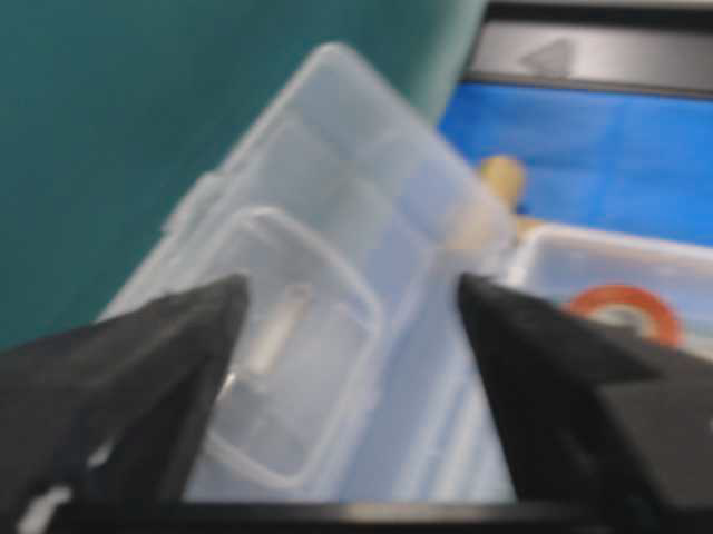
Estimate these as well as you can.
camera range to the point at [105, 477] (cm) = 12.4
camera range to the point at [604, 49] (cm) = 70.9
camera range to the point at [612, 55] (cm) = 70.0
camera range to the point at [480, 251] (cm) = 50.0
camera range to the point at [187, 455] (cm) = 13.3
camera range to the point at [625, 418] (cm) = 8.8
